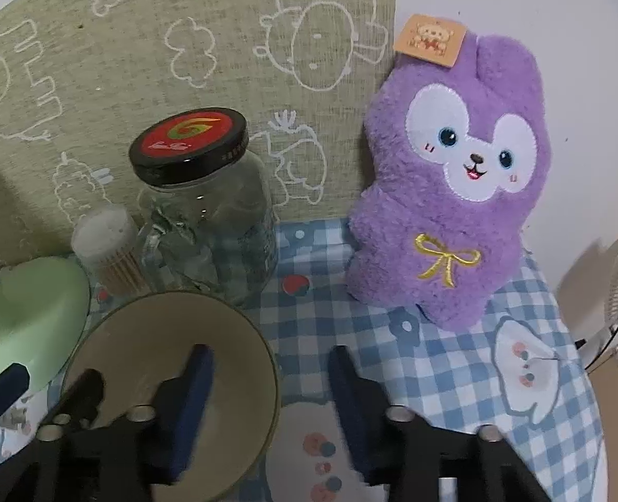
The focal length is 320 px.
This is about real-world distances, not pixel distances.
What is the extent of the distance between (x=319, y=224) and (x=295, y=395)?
6.49 inches

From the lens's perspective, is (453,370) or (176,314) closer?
(176,314)

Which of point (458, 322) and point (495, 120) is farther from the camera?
point (458, 322)

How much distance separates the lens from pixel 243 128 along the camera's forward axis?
164mm

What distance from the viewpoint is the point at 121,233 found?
21.3 centimetres

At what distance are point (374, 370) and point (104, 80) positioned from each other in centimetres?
29.8

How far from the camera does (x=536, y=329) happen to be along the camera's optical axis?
223 mm

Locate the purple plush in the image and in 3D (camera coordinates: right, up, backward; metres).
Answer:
(450,208), at (0.086, 0.026, -0.175)

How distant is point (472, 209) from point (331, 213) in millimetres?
156

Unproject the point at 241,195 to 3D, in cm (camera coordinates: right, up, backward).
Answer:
(-4.0, 3.3, -18.2)

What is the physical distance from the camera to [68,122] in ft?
0.63

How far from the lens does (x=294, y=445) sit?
0.18 metres

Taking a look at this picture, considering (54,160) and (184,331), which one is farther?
(54,160)

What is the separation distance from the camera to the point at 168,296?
0.17m

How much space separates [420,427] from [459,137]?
0.528ft

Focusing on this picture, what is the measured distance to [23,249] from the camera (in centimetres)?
27.7

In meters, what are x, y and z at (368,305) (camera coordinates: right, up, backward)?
(0.048, -0.043, -0.247)

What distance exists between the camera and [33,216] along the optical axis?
0.811ft
